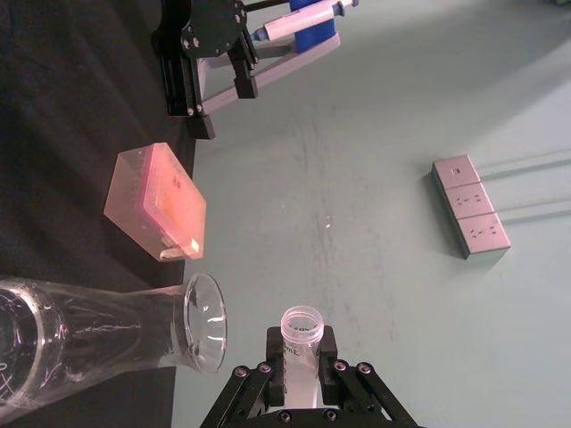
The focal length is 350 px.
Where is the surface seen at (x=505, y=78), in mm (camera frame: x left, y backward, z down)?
(-642, -1011, -396)

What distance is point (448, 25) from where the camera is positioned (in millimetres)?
1171

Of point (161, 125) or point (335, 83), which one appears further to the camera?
point (335, 83)

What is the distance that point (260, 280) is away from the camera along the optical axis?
0.84 meters

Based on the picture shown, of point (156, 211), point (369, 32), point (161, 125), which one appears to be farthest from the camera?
point (369, 32)

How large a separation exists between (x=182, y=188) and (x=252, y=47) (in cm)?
16.9

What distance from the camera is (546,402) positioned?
24.32 inches

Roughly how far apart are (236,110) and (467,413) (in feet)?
3.28

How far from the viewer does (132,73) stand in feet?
1.41

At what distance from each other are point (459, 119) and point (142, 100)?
857 millimetres

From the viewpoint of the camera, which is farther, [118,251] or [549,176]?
[549,176]

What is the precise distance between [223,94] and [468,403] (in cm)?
69.9

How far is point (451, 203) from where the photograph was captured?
807 mm

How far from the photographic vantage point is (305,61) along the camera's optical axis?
573mm

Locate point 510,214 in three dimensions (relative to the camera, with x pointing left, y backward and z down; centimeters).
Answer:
(-52.4, -80.7, -0.1)

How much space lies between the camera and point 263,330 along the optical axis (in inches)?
30.64

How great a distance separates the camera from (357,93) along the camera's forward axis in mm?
1087

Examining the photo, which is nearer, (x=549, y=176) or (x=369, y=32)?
(x=549, y=176)

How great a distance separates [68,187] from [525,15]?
4.659 feet

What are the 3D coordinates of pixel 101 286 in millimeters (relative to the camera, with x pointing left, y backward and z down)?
(166, -317, 65)

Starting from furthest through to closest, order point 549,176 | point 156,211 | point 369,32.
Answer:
point 369,32 > point 549,176 > point 156,211

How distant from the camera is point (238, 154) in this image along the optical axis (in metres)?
1.05

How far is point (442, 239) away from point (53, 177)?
76.6cm
